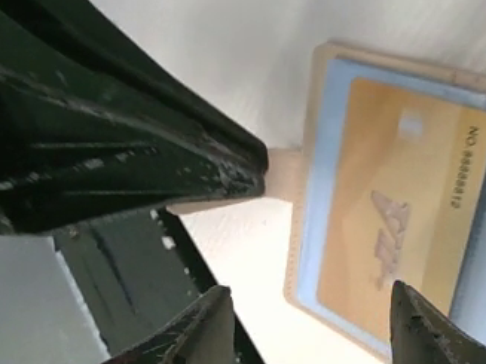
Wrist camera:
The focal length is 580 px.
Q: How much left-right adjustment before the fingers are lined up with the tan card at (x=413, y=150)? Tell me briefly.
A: Looks like 3.2 cm right.
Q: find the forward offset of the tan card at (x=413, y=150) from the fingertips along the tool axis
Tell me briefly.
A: 5.5 cm more.
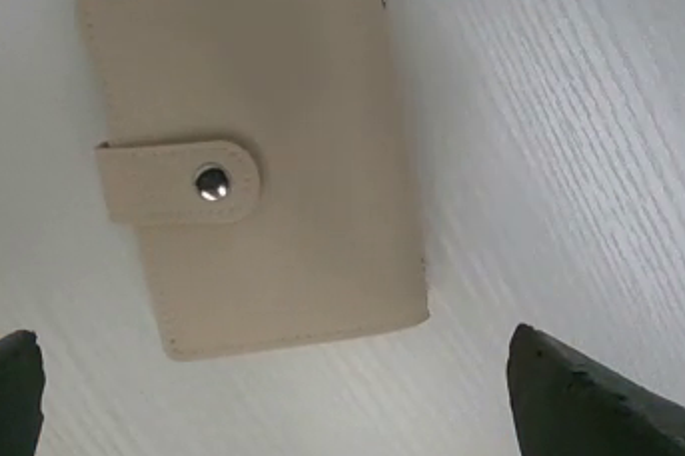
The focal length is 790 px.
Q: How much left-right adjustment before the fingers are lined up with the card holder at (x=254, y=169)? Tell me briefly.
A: Looks like 0.7 cm left.
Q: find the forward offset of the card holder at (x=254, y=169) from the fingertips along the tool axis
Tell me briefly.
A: 6.8 cm more.
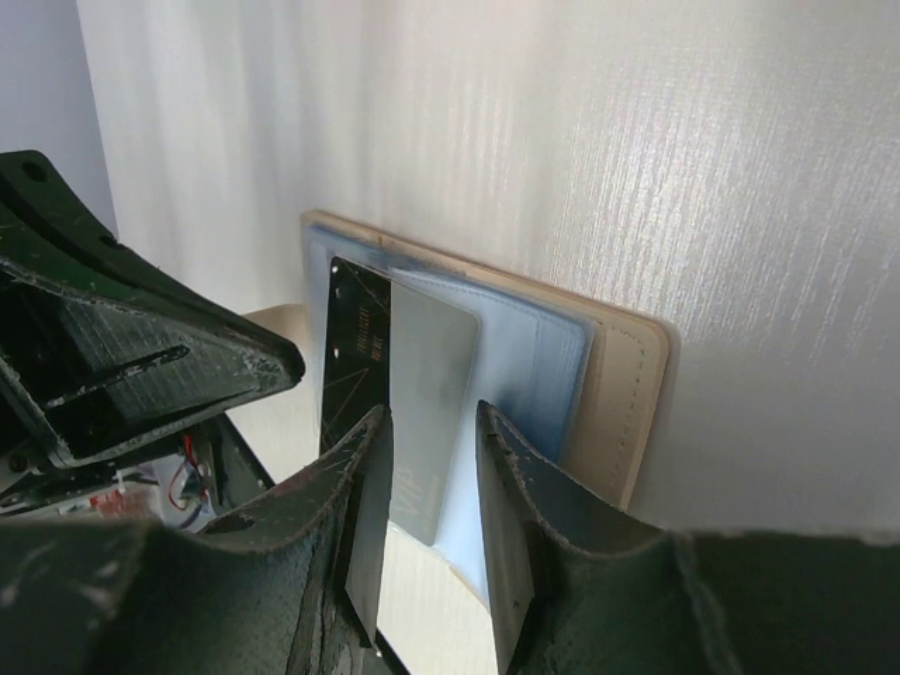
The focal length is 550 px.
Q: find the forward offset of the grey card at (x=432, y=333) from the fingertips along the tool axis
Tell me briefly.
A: 2.6 cm more.
